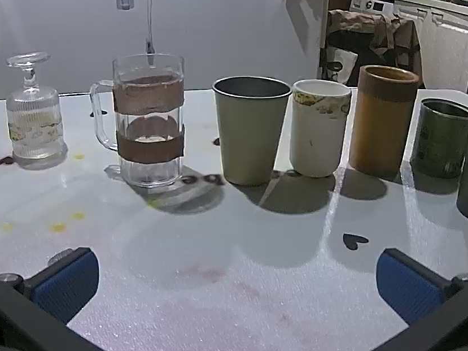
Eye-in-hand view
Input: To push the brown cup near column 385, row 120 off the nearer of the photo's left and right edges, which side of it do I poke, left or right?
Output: Left
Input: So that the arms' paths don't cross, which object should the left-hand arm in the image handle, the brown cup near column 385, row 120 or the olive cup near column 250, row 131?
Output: The olive cup
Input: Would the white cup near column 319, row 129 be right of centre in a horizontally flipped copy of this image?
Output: No
